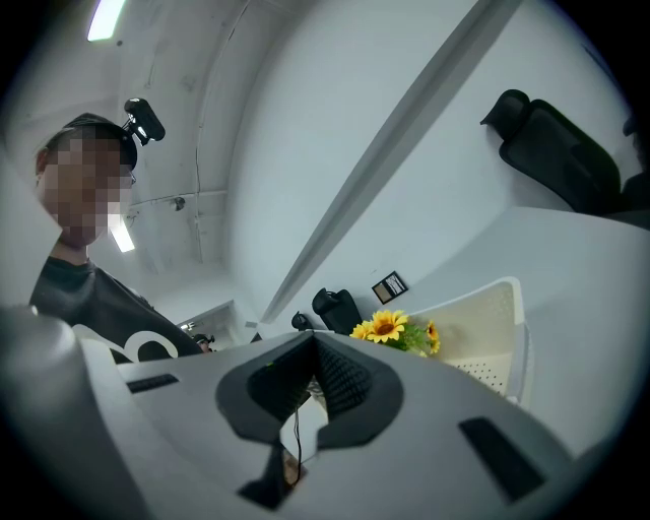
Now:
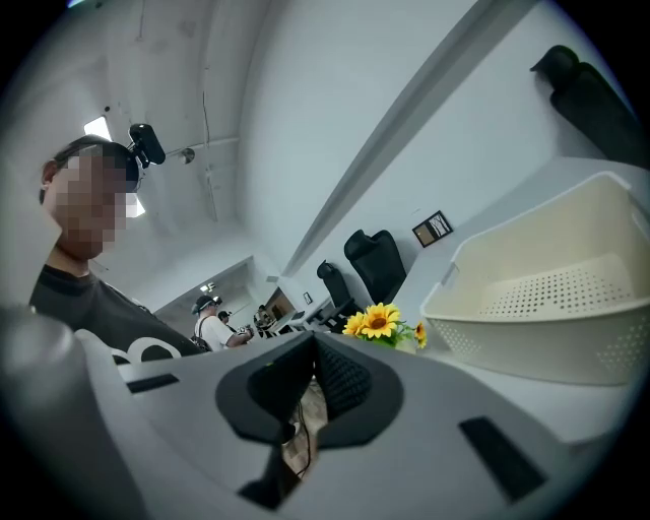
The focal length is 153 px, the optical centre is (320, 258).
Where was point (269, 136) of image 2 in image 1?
[251, 195]
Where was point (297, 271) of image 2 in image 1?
[274, 319]
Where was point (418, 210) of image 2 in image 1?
[376, 271]
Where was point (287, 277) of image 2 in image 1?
[266, 324]
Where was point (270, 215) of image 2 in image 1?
[250, 265]
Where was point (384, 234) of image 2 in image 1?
[345, 293]
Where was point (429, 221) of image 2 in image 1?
[385, 281]
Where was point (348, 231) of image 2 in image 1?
[317, 285]
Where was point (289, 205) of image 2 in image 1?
[266, 259]
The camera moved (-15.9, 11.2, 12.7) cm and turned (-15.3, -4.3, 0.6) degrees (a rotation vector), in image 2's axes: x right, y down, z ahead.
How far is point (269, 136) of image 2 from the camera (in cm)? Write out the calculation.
In image 1: (251, 195)
Lens distortion: too large to triangulate
Estimated depth ≈ 118.0 cm
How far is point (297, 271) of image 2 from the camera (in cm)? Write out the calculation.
In image 1: (274, 319)
Lens distortion: small
With the camera's turn undone = (274, 319) rotated by (15.3, 4.3, -0.6) degrees = (289, 275)
Parallax in x = 289 - 297 = -8 px, too small to triangulate
Estimated depth ≈ 237.8 cm
